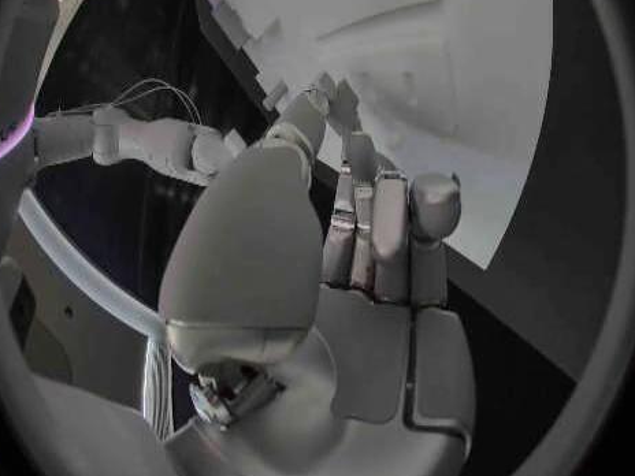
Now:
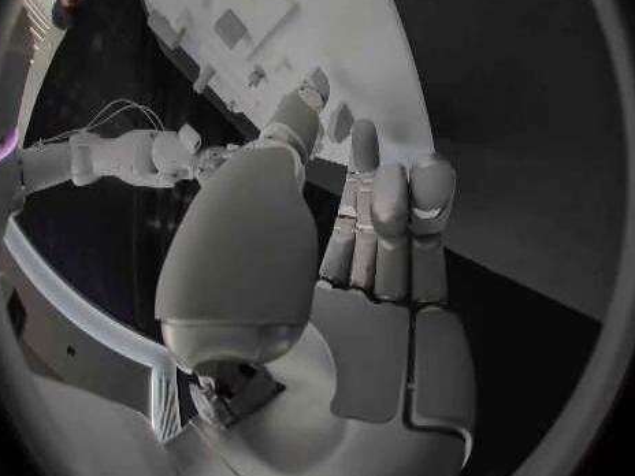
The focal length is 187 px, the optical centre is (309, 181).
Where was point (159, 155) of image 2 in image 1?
[200, 156]
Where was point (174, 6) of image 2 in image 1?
[258, 8]
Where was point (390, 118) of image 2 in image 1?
[475, 218]
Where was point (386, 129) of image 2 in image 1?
[467, 221]
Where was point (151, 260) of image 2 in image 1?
[159, 232]
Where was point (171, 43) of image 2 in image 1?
[239, 44]
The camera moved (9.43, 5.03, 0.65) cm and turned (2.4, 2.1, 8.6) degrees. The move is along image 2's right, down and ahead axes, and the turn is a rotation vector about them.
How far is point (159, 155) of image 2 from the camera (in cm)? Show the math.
Match in image 1: (200, 156)
Lens distortion: too large to triangulate
Estimated depth ≈ 34.5 cm
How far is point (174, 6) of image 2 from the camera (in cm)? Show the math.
Match in image 1: (258, 8)
Lens distortion: too large to triangulate
Estimated depth ≈ 16.5 cm
